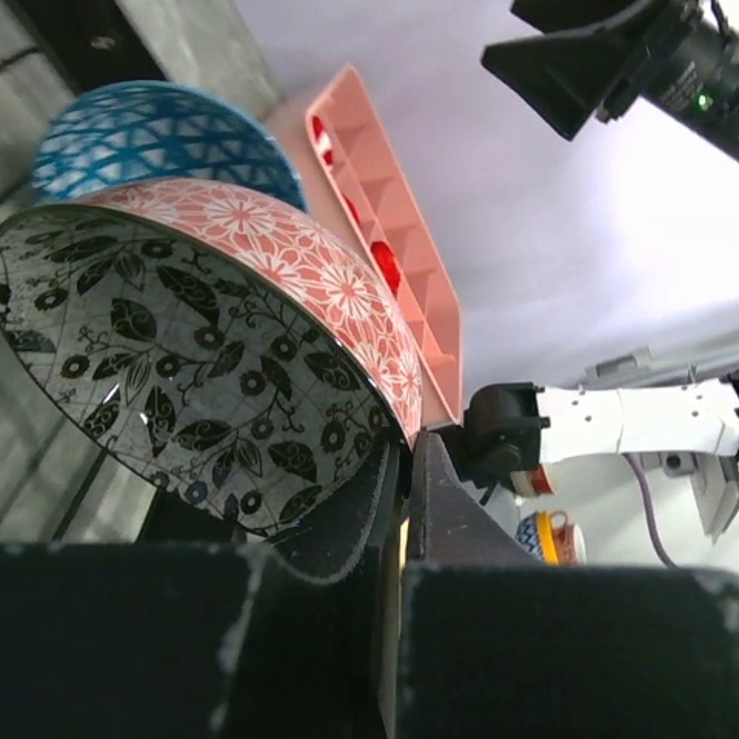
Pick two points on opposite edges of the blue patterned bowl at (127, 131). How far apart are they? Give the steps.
Physical size ≈ 9.7 cm
Edges: (43, 139), (279, 148)
Size in the image = √((279 - 43)² + (148 - 139)²) = 236 px
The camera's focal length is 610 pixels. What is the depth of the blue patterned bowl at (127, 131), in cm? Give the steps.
Depth = focal length · physical size / size in the image = 610 · 9.7 / 236 = 25.1 cm
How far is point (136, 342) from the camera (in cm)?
18.4
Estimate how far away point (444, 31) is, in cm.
61.8
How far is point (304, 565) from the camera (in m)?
0.07
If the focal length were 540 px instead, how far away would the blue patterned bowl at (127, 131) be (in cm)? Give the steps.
Depth = focal length · physical size / size in the image = 540 · 9.7 / 236 = 22.2 cm
